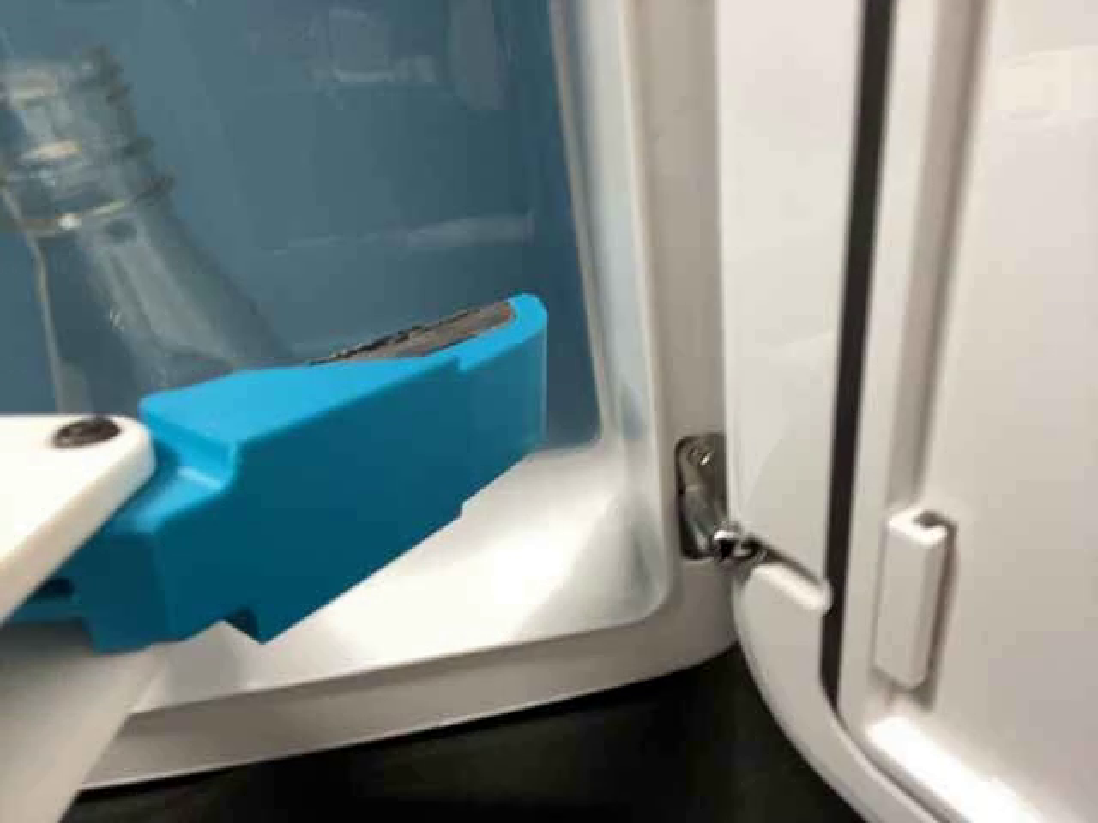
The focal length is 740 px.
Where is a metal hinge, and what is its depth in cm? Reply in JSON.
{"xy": [714, 535], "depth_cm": 15.7}
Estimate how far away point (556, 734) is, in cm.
18.9
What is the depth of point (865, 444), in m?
0.12
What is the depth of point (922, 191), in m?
0.10
